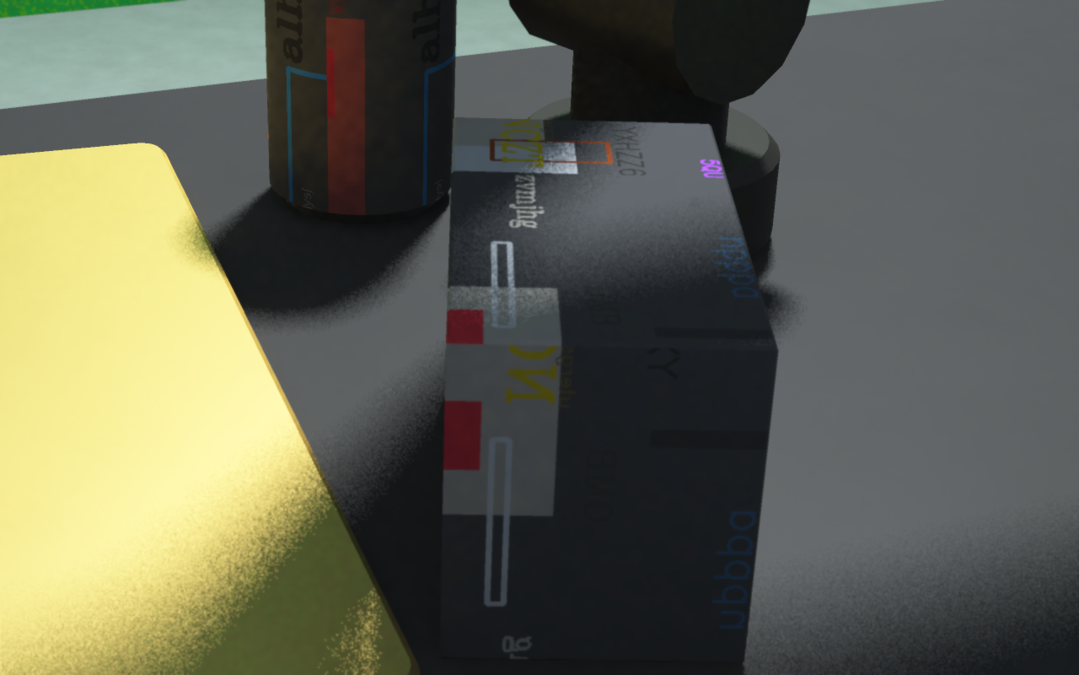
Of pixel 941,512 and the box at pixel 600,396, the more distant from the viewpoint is pixel 941,512.
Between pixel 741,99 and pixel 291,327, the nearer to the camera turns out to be pixel 291,327.
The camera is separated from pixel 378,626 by 42.7 cm.
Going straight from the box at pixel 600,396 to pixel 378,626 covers 7.5 cm.
